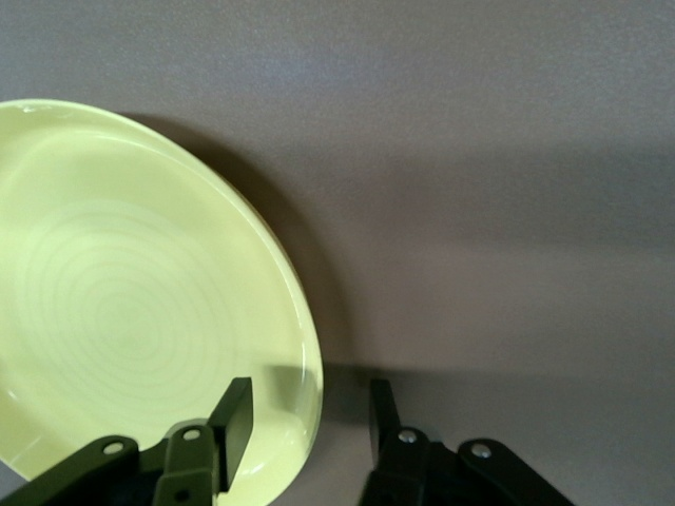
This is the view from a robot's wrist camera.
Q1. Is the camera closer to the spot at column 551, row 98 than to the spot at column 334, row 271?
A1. yes

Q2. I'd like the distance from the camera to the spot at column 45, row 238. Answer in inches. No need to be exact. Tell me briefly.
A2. It's roughly 7 inches from the lens.

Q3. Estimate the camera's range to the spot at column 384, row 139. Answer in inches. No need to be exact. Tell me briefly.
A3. Close to 5 inches.

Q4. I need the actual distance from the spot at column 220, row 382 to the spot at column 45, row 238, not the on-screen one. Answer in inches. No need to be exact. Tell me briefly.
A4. My estimate is 4 inches.

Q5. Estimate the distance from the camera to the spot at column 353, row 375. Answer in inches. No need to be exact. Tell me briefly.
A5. Somewhere near 6 inches.

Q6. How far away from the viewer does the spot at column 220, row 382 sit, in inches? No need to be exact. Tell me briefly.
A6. I'd say 7 inches.

